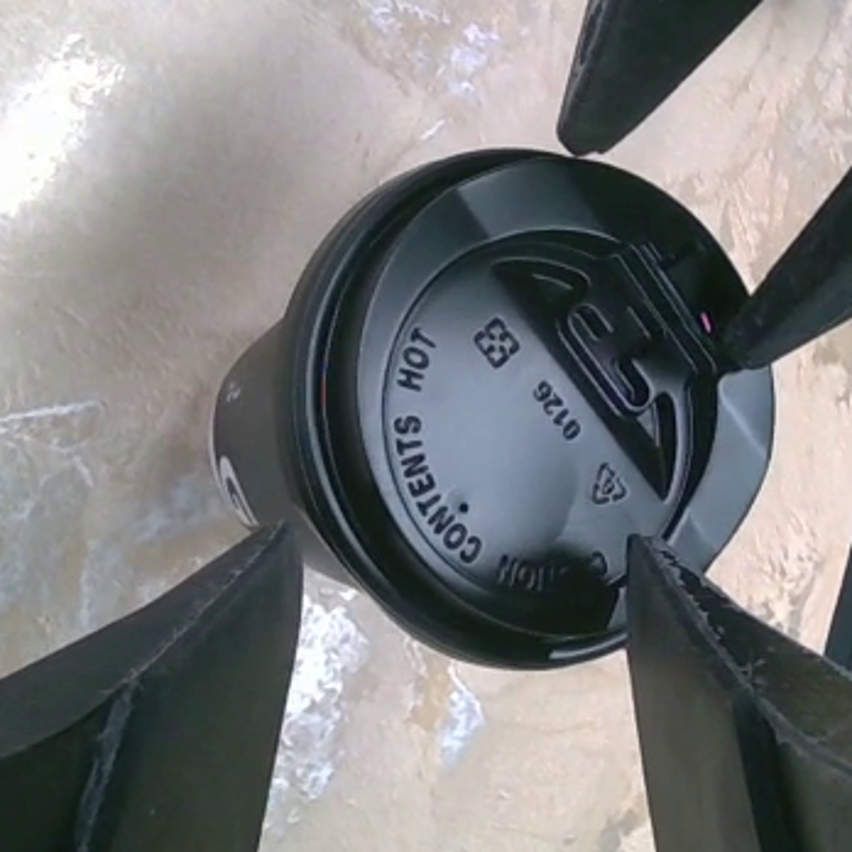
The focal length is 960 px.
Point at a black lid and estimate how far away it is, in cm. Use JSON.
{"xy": [532, 400], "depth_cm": 15.4}
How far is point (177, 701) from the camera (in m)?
0.09
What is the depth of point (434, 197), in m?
0.15
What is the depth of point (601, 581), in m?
0.16
